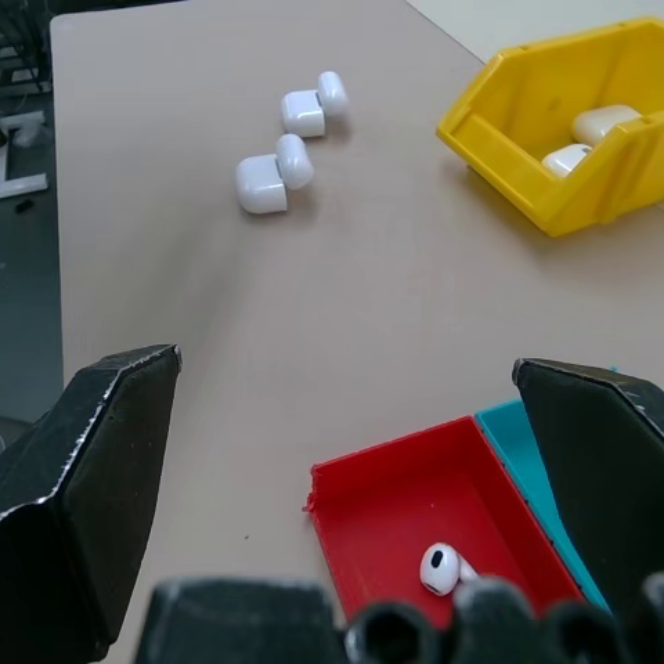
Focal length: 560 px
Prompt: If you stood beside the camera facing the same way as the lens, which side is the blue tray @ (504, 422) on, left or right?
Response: right

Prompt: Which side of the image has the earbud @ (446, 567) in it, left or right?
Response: right

